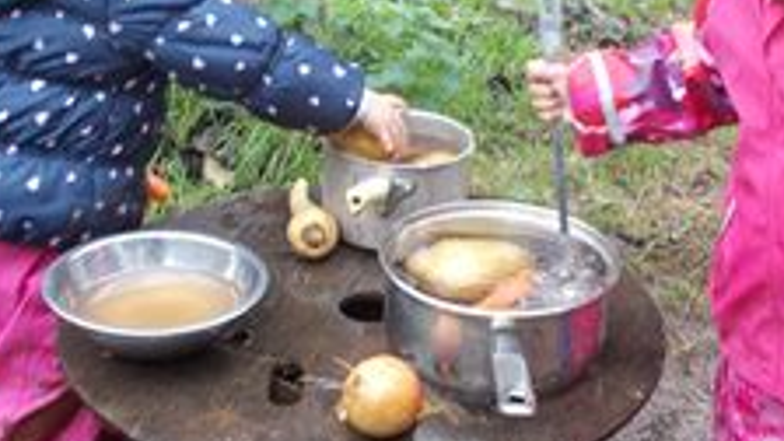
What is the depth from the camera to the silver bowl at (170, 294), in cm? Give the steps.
Edge pixels: (43, 292), (269, 292)
Physical size across the view ≈ 39.4 cm
Size in pixels = 269 - 43 = 226 px
Focal length ≈ 1290 px
Depth = focal length × physical size / size in pixels = 1290 × 39.4 / 226 = 224.9 cm
